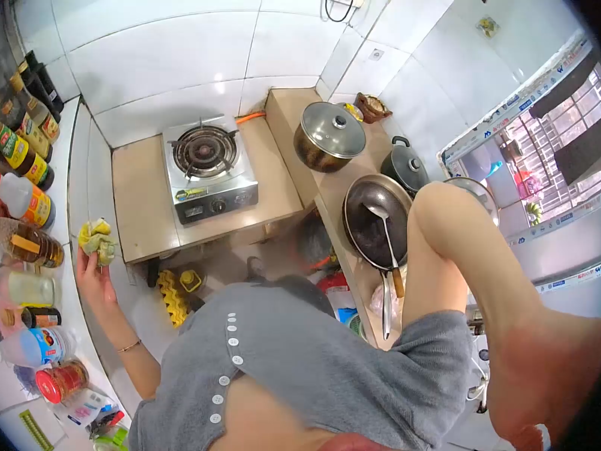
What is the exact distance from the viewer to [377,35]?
0.576m

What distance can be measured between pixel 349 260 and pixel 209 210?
1.590ft

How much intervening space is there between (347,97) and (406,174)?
1.382ft

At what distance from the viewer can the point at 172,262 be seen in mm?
967

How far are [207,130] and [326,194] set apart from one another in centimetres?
48.6

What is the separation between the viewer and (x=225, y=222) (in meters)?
0.775

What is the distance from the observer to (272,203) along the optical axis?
858mm

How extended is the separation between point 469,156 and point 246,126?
46.30 inches

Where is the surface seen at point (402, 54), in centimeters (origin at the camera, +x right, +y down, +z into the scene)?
(42.2, -66.8, 66.1)

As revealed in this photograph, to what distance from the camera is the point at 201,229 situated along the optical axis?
2.461 ft

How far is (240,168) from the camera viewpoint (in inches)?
29.88

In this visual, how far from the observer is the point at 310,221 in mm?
1145

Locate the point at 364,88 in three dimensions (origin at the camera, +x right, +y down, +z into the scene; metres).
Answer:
(0.300, -0.608, 0.874)

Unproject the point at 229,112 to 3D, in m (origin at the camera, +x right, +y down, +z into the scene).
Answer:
(-0.293, -0.475, 0.858)

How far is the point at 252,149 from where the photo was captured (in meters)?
0.917

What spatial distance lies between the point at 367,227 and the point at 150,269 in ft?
2.840

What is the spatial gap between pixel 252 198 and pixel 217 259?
0.627 meters

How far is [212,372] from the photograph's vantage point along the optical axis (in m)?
0.187
